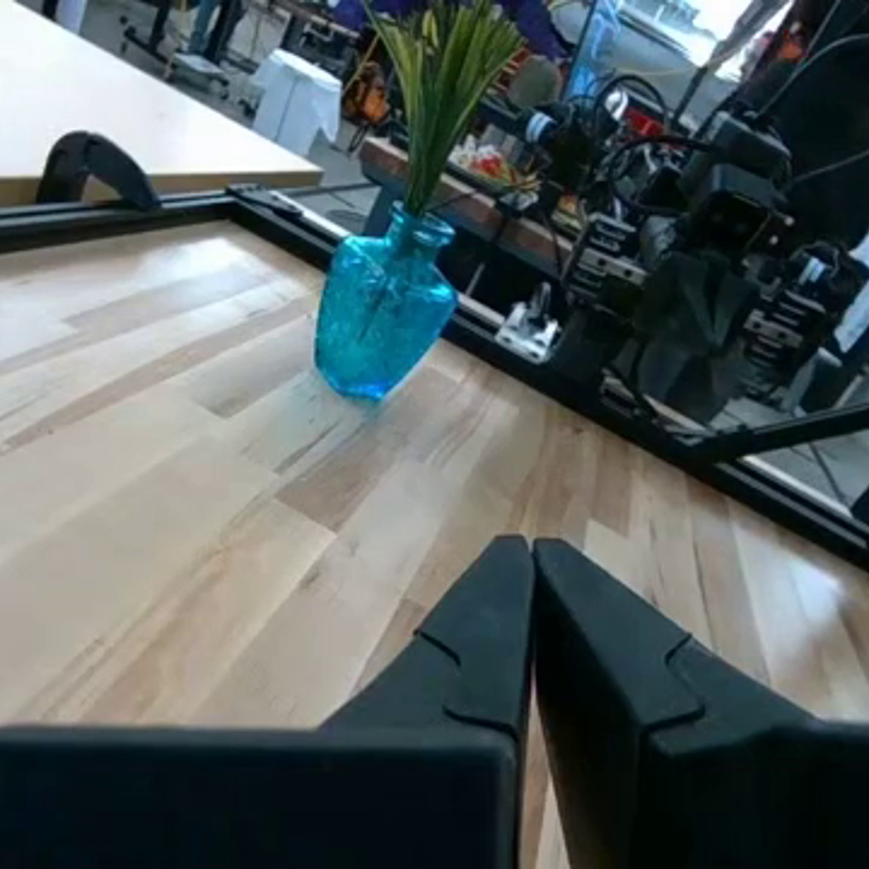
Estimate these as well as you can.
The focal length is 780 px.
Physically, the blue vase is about 125 millimeters in length.
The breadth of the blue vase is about 80 millimeters.
